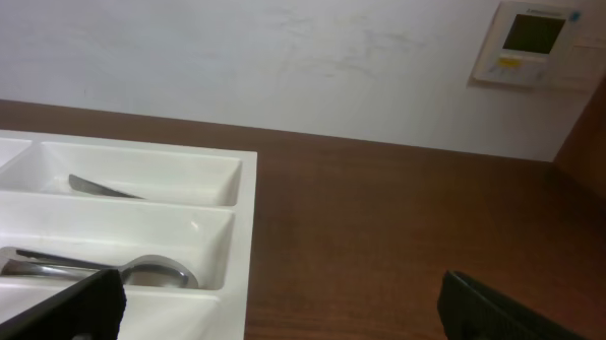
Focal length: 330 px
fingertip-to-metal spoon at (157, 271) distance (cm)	23.3
